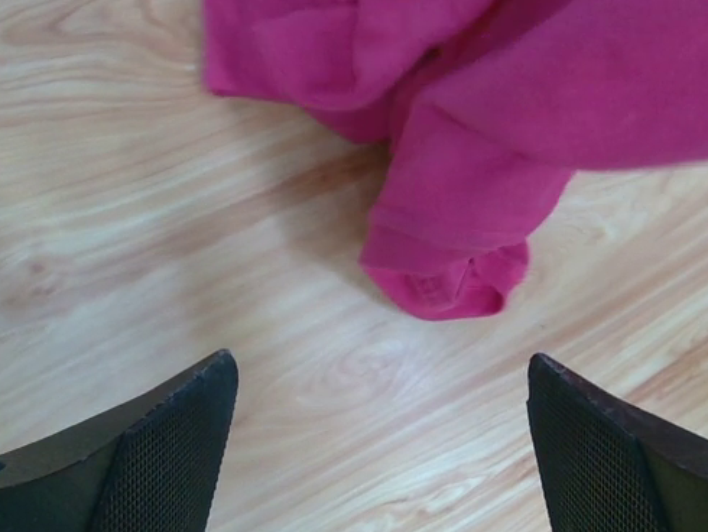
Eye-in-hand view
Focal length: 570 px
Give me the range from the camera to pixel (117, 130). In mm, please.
273 mm
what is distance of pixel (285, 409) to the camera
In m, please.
0.291 m
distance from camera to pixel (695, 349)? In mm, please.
360 mm
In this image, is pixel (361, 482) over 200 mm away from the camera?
Yes
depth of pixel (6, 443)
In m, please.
0.259 m
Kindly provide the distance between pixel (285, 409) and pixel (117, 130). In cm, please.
15.8 cm
